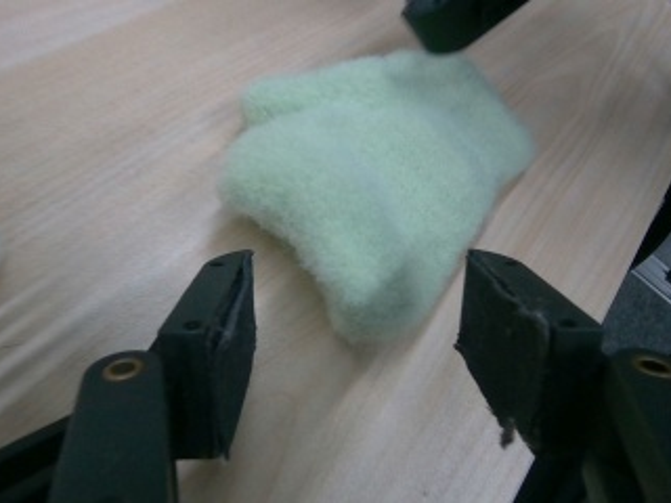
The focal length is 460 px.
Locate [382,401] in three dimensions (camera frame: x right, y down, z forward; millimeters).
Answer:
(13, 40, 122)

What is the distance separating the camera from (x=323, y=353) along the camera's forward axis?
0.123 m

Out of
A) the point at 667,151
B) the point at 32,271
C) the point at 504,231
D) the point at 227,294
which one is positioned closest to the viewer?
the point at 227,294

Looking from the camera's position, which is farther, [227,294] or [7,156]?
[7,156]

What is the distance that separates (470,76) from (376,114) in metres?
0.047

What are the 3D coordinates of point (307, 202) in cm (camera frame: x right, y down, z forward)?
(-0.7, -1.2, 10.8)

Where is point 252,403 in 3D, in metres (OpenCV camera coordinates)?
(-0.020, 0.037, 0.111)

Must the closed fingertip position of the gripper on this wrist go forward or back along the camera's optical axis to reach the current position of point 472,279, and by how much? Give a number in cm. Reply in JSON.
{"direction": "back", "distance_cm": 1.8}

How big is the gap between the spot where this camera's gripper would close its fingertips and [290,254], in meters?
0.029

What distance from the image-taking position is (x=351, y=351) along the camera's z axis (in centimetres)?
12.5

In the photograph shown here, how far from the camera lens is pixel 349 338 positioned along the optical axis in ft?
0.378

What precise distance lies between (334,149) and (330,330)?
0.049m

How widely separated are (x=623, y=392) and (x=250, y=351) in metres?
0.063

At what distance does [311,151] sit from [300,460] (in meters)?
0.076

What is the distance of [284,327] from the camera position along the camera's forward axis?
0.401ft

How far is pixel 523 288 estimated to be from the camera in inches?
3.27

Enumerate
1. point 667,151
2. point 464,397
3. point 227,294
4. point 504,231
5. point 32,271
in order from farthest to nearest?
point 667,151
point 504,231
point 464,397
point 32,271
point 227,294

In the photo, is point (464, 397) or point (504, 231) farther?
point (504, 231)

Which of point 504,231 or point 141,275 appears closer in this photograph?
point 141,275

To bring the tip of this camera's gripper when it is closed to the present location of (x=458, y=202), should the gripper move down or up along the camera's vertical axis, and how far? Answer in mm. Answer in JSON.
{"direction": "up", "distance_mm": 20}

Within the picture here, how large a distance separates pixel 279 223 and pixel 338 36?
11.0 cm

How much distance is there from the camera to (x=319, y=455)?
4.36 inches

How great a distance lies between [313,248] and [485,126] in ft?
0.265

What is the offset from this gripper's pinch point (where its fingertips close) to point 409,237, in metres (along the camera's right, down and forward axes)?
(0.012, -0.010, 0.005)

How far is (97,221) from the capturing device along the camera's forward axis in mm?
120

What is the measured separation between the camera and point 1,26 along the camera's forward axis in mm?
138

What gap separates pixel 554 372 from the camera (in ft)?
0.236
